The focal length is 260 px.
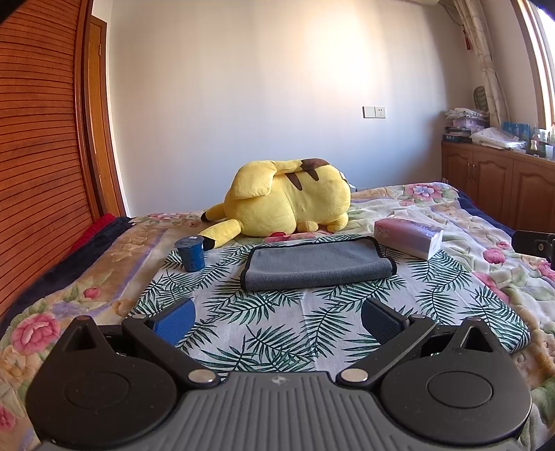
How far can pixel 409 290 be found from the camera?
42.1cm

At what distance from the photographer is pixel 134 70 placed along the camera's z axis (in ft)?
4.545

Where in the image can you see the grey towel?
(317, 264)

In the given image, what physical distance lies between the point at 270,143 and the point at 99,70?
1486 millimetres

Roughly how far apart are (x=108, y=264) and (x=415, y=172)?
200.0 cm

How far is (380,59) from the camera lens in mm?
1428

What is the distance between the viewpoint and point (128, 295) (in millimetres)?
499

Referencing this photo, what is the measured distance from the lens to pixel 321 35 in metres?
1.365

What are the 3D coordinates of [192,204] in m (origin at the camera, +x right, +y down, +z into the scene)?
(-0.646, -0.268, 1.824)

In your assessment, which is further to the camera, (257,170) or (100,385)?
(257,170)

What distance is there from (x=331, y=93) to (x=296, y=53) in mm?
378

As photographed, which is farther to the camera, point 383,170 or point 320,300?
point 383,170

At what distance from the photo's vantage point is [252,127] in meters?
1.628

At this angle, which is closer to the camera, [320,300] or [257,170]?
[320,300]

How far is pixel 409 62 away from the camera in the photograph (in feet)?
4.663

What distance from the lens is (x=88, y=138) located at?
0.698 meters

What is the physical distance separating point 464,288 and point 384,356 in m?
0.459

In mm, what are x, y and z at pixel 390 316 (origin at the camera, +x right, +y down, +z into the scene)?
(48, 33, 102)
